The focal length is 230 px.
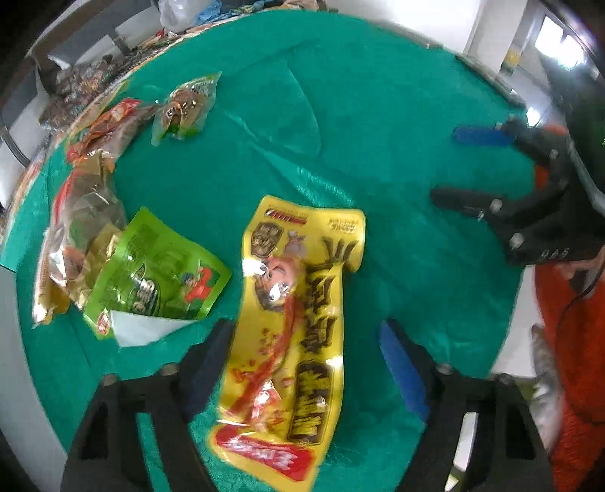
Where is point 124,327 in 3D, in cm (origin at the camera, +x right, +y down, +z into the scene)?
(-10.2, 3.9, 9.8)

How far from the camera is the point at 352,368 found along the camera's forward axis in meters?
0.11

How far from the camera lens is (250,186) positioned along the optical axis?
0.15 m

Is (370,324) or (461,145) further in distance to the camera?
(461,145)

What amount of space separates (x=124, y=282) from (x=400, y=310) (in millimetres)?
158

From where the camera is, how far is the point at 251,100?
0.18m

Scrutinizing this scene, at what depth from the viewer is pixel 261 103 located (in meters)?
0.18

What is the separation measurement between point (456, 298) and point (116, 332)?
0.21m

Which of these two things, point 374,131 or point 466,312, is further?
point 374,131

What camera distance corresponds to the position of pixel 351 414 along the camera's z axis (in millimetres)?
104

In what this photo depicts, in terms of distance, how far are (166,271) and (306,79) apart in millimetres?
224

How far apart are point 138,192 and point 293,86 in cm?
17.7

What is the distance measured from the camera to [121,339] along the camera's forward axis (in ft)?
0.32

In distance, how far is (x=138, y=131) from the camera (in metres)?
0.17

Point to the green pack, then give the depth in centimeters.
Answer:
(155, 276), 11.1 centimeters

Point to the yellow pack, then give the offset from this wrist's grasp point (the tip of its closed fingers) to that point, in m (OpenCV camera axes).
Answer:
[291, 329], offset (-0.006, -0.004, -0.034)

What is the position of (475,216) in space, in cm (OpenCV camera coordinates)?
(11.1, -2.8, 12.0)

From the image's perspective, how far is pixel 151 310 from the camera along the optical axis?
0.11m
